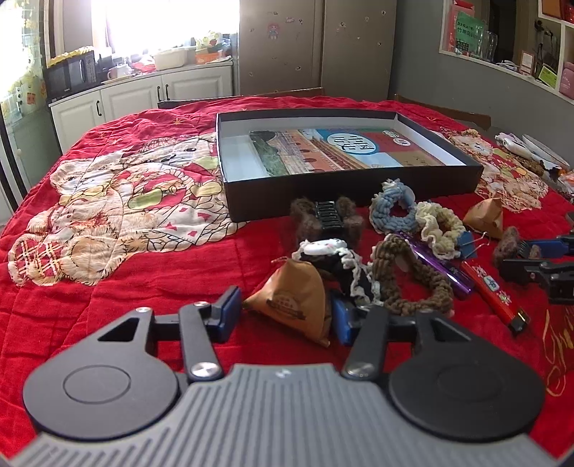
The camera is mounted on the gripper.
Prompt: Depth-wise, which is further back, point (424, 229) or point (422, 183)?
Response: Point (422, 183)

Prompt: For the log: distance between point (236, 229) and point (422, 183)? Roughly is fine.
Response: 20 centimetres

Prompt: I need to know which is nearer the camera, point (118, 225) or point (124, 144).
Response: Point (118, 225)

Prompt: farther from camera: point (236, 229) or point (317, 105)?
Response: Point (317, 105)

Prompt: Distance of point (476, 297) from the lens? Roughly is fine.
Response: 16 centimetres

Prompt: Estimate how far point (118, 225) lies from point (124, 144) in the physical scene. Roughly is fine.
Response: 24 centimetres

